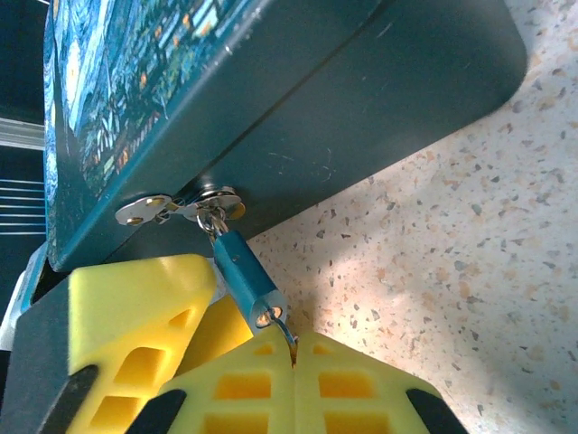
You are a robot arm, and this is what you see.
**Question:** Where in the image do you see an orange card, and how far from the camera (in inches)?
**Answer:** Not in view

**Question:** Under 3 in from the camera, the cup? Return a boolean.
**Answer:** No cup in view

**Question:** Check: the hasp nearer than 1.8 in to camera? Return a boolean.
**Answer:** False

